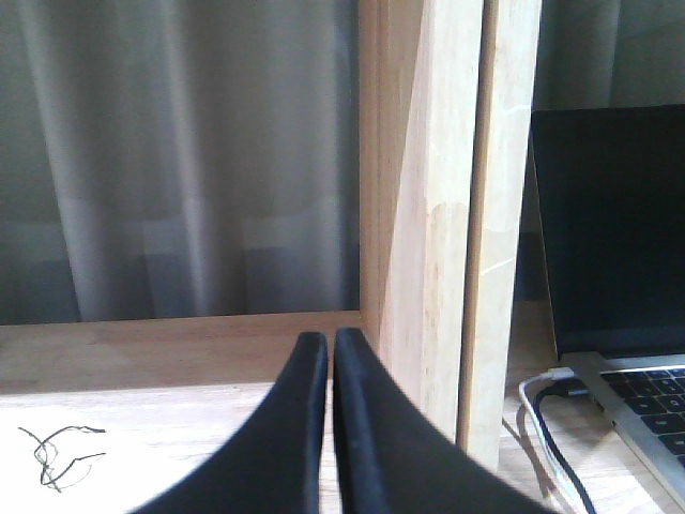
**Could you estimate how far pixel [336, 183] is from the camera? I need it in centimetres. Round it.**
59

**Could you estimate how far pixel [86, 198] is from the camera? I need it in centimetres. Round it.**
58

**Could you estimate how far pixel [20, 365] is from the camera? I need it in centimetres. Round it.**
48

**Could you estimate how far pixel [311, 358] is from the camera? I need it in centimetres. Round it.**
10

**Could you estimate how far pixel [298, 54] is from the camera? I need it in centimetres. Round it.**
55

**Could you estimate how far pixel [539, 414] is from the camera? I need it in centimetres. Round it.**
38

